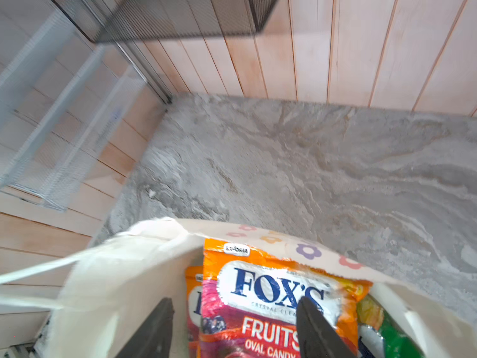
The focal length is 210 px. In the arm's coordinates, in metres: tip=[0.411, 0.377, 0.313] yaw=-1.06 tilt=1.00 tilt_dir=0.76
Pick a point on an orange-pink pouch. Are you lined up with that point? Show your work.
Orange-pink pouch: pixel (250, 334)
Going straight down, the gripper lands at: (275, 311)
Error right in the image ≈ -0.019 m
Error up in the image ≈ -0.014 m
Image right, in the arm's axes = (cos(yaw), sin(yaw)) = (cos(-1.06), sin(-1.06)) = (0.489, -0.872)
Image up, in the arm's axes = (-sin(yaw), cos(yaw)) = (0.872, 0.489)
Move = error right × image right + error up × image up = -0.019 × (0.489, -0.872) + (-0.014) × (0.872, 0.489) = (-0.021, 0.010) m
Target = tip + move = (0.411, 0.377) + (-0.021, 0.010) = (0.390, 0.387) m
Distance to move = √((-0.021)² + 0.010²) = 0.023 m
Lined up (within 0.02 m)? 0.023 ≥ 0.02, so no
